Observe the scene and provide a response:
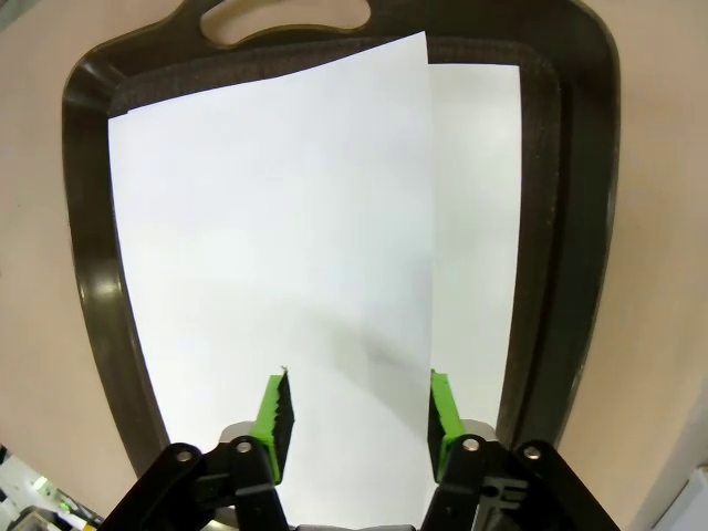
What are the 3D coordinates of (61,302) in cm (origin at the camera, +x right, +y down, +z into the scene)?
(-24.2, 2.4, 26.6)

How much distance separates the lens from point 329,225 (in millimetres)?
183

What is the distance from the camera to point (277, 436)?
0.11 meters

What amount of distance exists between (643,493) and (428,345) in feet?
0.63

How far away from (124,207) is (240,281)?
9.0cm

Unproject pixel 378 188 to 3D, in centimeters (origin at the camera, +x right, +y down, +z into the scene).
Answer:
(1.0, -3.7, 17.2)

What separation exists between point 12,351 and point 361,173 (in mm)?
441

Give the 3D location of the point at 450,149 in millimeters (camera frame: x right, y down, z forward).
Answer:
(40, -52, 159)

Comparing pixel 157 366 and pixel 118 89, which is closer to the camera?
pixel 118 89

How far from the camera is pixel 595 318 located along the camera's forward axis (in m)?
0.14

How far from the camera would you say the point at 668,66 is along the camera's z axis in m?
0.12

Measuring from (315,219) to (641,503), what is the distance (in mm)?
282

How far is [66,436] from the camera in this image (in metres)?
0.34

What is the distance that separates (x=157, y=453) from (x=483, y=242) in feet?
0.95

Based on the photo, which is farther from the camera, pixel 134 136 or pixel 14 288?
pixel 14 288

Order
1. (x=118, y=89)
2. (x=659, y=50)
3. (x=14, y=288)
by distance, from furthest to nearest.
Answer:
(x=14, y=288)
(x=118, y=89)
(x=659, y=50)

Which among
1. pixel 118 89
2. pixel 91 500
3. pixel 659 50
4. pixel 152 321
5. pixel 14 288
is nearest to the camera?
pixel 659 50

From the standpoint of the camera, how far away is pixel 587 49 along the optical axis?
0.12m

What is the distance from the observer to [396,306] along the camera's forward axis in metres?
0.19

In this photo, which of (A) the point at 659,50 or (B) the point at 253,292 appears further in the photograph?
(B) the point at 253,292

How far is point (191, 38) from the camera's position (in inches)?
6.28

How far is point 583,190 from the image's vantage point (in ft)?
0.47

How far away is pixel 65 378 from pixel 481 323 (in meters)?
0.36
